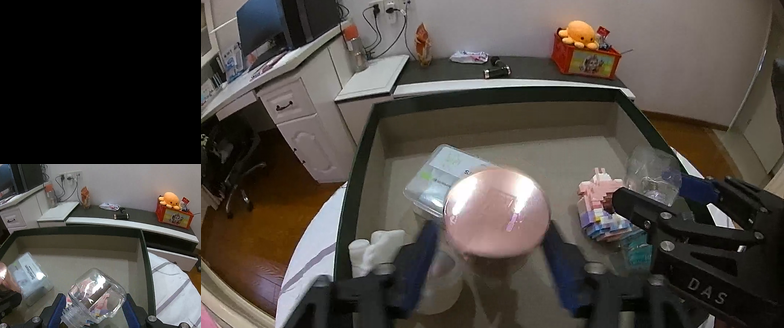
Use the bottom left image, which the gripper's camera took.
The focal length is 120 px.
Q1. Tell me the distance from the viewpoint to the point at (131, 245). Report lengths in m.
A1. Maybe 0.216 m.

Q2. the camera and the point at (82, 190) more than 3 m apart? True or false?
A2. False

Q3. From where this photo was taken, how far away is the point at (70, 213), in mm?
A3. The depth is 1071 mm.

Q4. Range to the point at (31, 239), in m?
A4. It's roughly 0.237 m from the lens.

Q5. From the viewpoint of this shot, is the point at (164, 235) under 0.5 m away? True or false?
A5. False

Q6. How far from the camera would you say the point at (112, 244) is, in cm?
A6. Maybe 22.2 cm.

